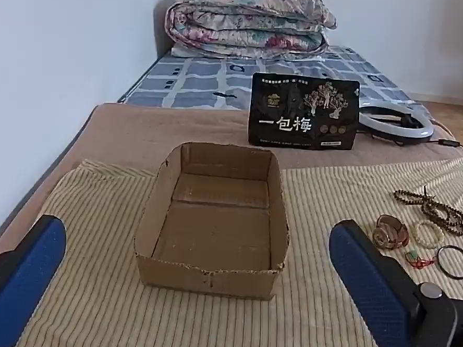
* **the black snack bag located at <295, 112> measured width:** 14.9 cm
* **the cardboard box located at <211, 232> observed depth:** 44.0 cm
